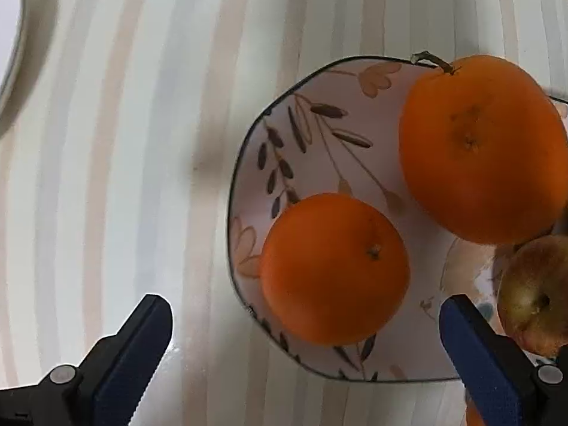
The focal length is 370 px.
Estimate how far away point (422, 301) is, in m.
0.181
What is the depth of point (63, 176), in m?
0.178
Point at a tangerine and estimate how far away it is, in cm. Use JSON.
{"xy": [336, 270], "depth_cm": 12.9}
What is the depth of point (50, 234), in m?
0.177
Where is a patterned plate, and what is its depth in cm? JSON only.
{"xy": [329, 135], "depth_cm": 17.6}
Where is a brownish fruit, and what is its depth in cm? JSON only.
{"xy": [555, 283], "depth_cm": 13.6}
